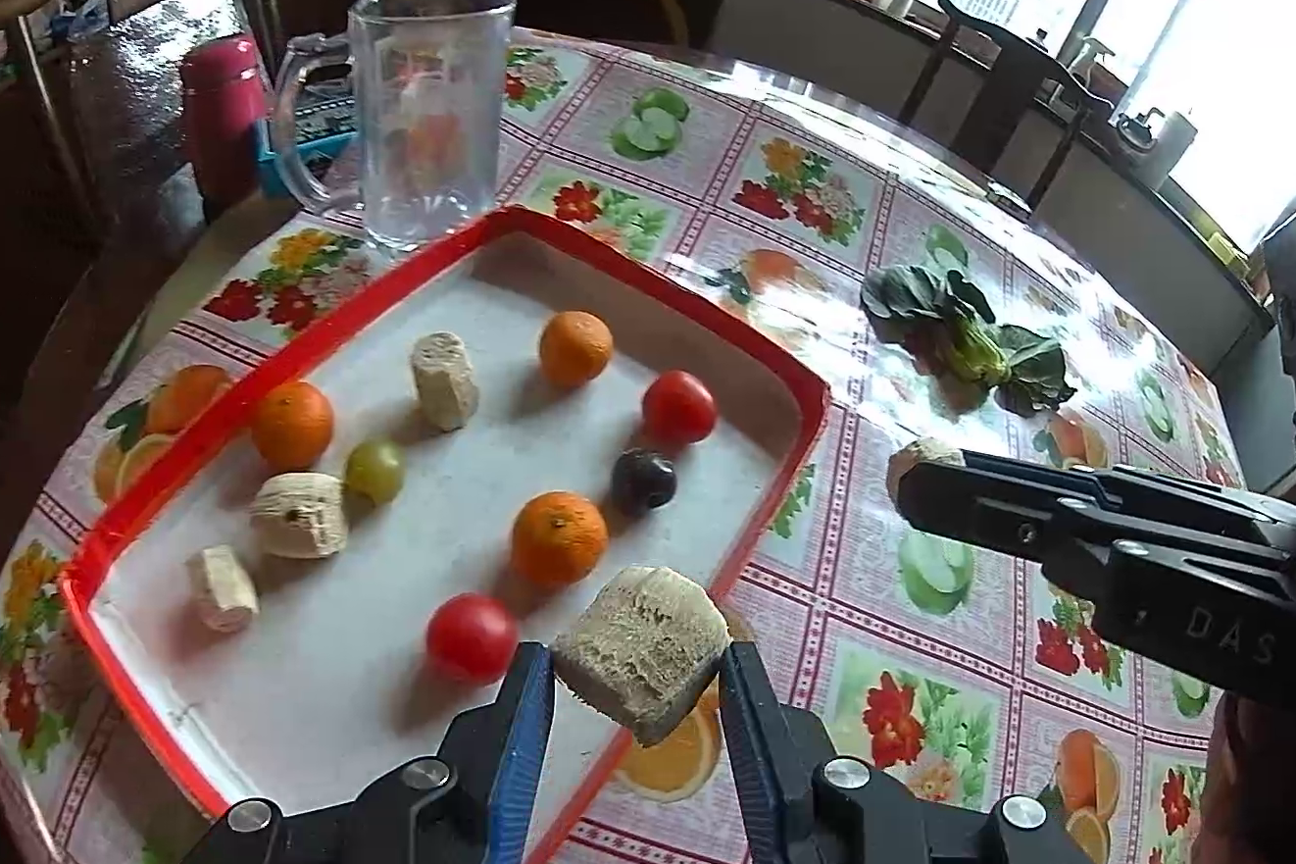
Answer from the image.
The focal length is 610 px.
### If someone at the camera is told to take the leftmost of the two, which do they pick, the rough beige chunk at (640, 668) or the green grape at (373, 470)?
The green grape

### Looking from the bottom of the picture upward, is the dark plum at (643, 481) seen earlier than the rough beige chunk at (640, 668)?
No

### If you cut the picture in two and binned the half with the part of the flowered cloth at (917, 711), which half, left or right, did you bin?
Right

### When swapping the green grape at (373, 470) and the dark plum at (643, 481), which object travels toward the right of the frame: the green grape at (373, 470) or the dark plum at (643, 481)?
The green grape

